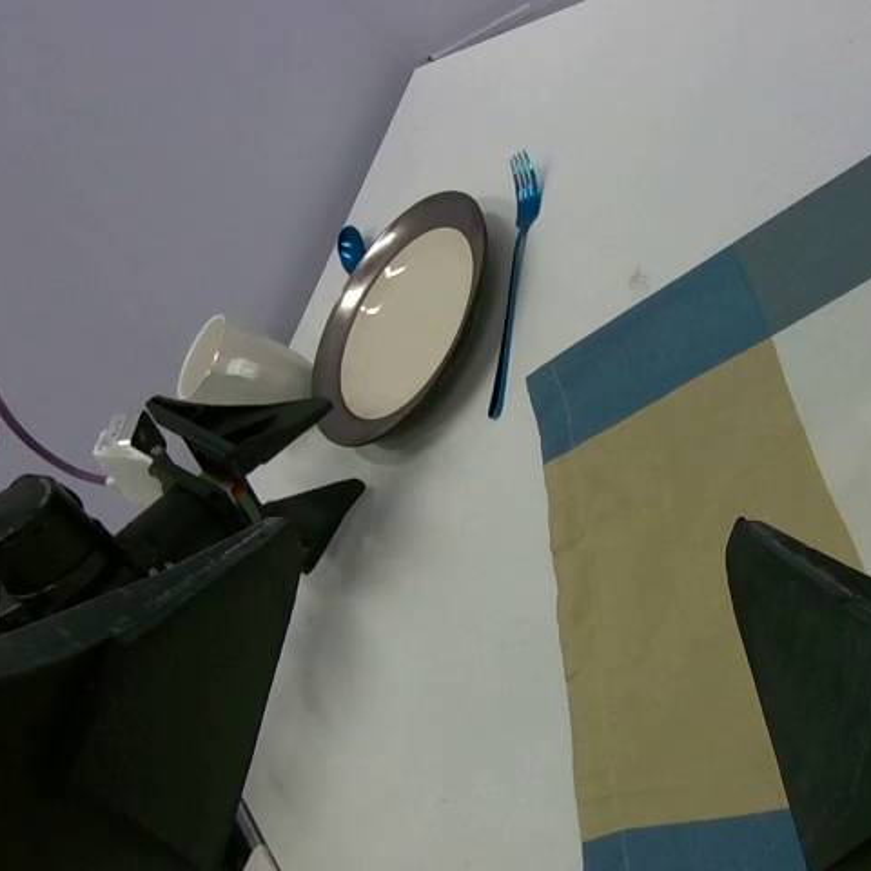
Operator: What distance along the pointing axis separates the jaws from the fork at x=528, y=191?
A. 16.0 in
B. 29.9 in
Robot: A. 16.0 in
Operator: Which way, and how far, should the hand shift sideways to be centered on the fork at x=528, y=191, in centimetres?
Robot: Right by 1.2 cm
